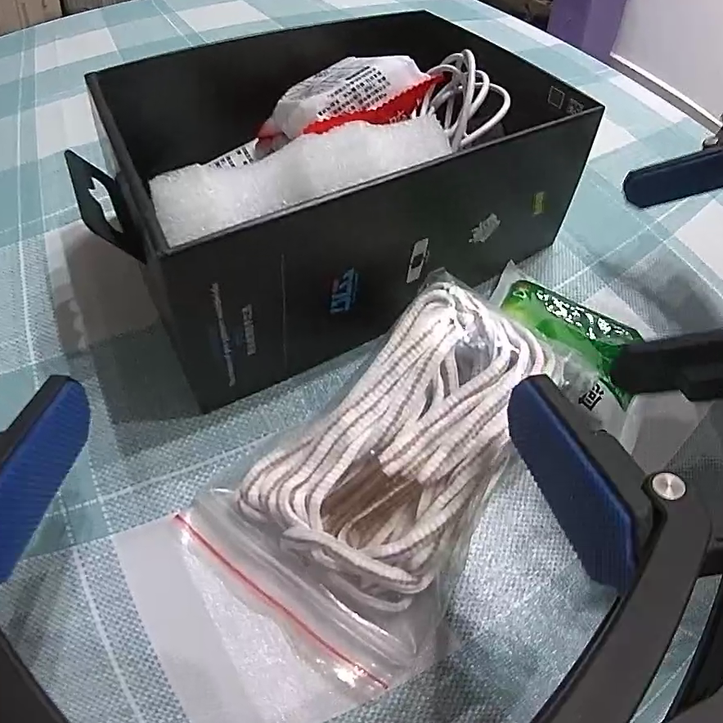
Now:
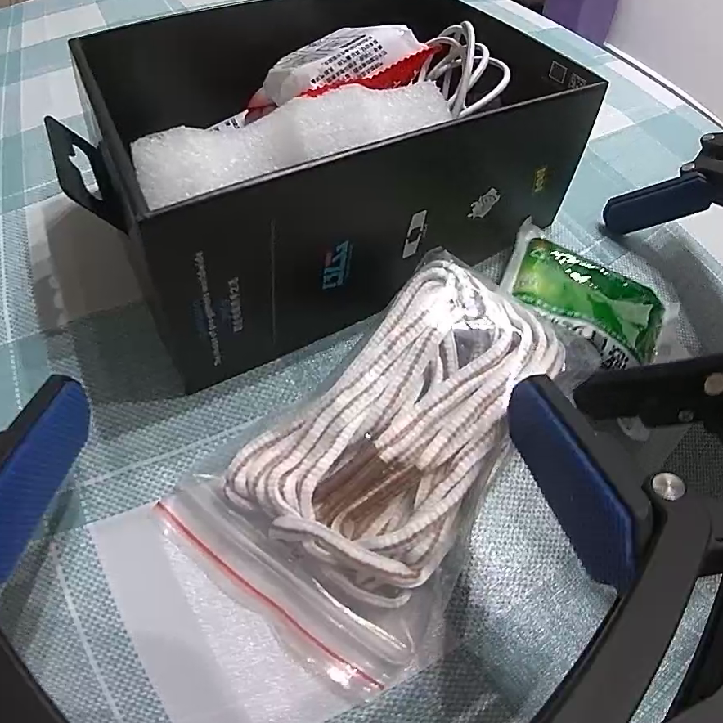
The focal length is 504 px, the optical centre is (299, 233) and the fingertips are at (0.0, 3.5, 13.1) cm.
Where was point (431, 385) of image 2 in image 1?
[432, 403]
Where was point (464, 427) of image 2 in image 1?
[463, 442]
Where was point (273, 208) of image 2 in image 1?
[283, 241]
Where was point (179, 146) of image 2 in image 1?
[194, 183]
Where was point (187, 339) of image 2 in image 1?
[203, 362]
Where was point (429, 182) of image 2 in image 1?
[431, 211]
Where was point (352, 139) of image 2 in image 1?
[356, 175]
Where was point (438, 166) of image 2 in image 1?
[440, 195]
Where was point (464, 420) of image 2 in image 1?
[462, 436]
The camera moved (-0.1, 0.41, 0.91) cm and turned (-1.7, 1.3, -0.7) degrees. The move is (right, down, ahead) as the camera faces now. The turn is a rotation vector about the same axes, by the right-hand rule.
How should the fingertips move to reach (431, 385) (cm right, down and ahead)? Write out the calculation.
Match in image 1: (432, 403)
Lens distortion: too large to triangulate
Depth by eye ≈ 12.5 cm
Right of the camera ≈ 3.5 cm
Down from the camera ≈ 4.0 cm
From the fingertips = (right, down, depth) - fingertips = (3.5, 4.0, 12.5) - (0.0, 3.5, 13.1) = (3.5, 0.5, -0.6) cm
Would closing now pinch that exact spot? maybe
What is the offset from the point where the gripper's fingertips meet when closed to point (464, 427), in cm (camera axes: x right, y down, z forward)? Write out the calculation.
Match in image 1: (463, 442)
Lens distortion: too large to triangulate
Depth by eye ≈ 11.4 cm
Right of the camera ≈ 4.1 cm
Down from the camera ≈ 4.8 cm
From the fingertips = (right, down, depth) - fingertips = (4.1, 4.8, 11.4) - (0.0, 3.5, 13.1) = (4.1, 1.3, -1.7) cm
Would closing now pinch that exact spot? maybe
